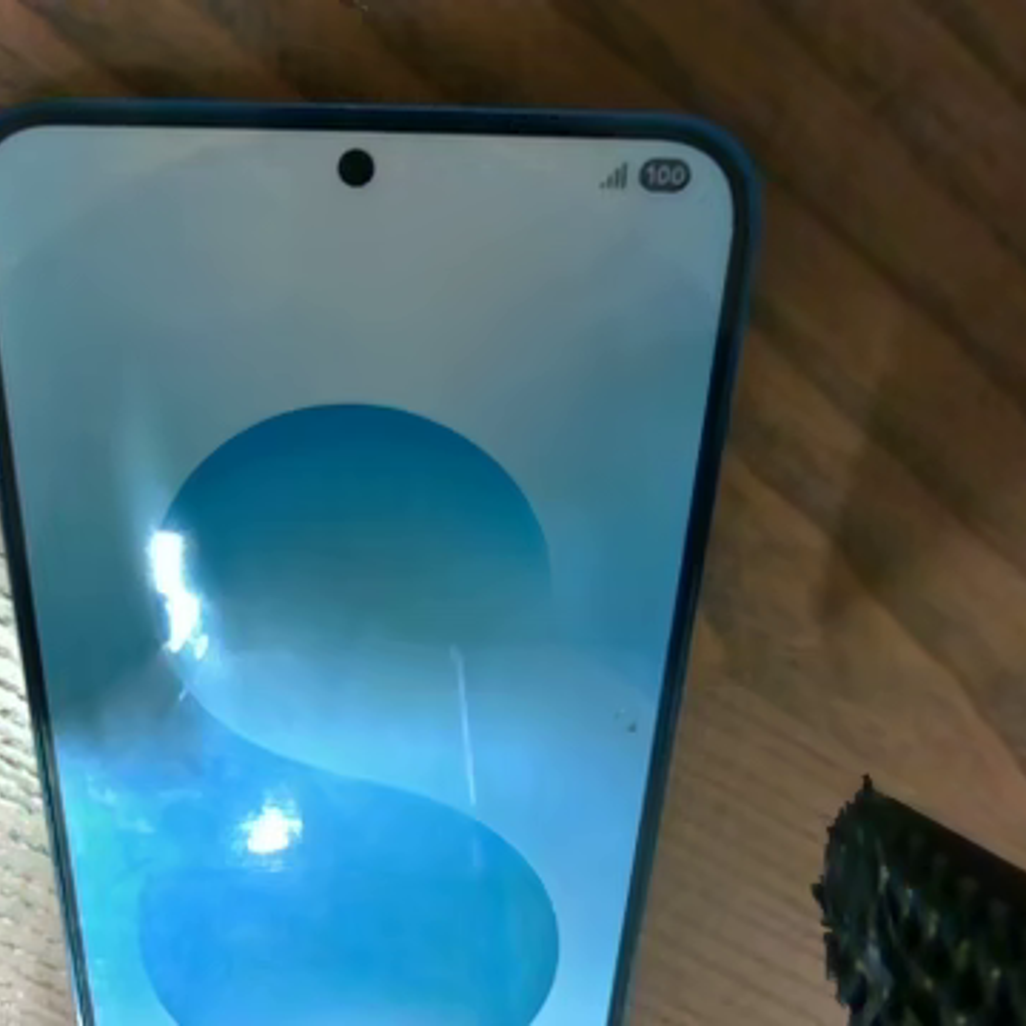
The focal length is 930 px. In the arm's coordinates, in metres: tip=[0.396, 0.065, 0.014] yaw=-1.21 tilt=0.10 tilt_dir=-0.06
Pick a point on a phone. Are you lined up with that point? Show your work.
Phone: at (360, 571)
Where the gripper would land: (377, 752)
Gap right in the image ≈ -0.002 m
Gap up in the image ≈ 0.023 m
Image right, in the arm's axes = (cos(yaw), sin(yaw)) = (cos(-1.21), sin(-1.21)) = (0.353, -0.936)
Image up, in the arm's axes = (-sin(yaw), cos(yaw)) = (0.936, 0.353)
Move = gap right · image right + gap up · image up = -0.002 · (0.353, -0.936) + 0.023 · (0.936, 0.353) = (0.021, 0.010) m
New position = tip + move = (0.396, 0.065) + (0.021, 0.010) = (0.417, 0.075) m
Length of the move = √(0.021² + 0.010²) = 0.023 m
Lined up (within 0.02 m)? 0.023 ≥ 0.02, so no
